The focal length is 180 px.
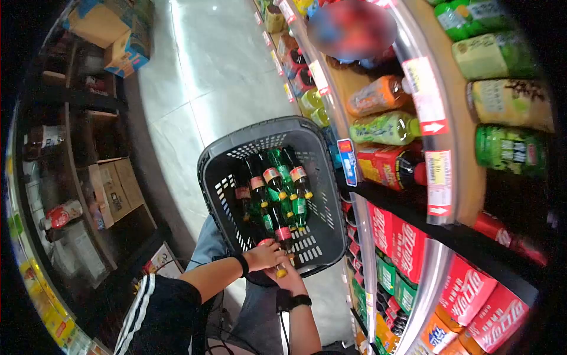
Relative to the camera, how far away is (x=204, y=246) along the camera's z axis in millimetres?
518

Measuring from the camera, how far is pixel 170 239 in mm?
867

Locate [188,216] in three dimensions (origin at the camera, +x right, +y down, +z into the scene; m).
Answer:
(-0.527, 0.196, 0.888)

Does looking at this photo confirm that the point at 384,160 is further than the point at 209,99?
No

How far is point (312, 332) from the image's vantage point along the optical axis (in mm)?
333

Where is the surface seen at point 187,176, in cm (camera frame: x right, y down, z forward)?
(-51.3, -2.5, 86.4)

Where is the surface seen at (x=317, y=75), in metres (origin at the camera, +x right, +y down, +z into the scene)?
(0.088, -0.281, 0.420)

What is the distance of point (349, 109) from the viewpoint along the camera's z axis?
41.5 cm

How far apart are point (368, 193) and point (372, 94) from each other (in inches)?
9.63

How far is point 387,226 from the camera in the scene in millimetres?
390

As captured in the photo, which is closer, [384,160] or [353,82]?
[384,160]

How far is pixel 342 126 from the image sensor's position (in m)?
0.44

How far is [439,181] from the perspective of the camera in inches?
6.96

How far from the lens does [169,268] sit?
0.74m

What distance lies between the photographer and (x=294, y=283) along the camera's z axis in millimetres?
453

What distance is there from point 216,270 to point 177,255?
821mm

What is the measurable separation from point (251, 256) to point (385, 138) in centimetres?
41.1

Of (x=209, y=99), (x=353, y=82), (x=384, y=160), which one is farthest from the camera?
(x=209, y=99)

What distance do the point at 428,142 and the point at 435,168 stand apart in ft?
0.12

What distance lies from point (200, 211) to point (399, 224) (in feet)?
2.85

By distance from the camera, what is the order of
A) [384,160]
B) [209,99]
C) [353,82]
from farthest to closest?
1. [209,99]
2. [353,82]
3. [384,160]

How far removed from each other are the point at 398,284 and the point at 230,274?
47.0 centimetres
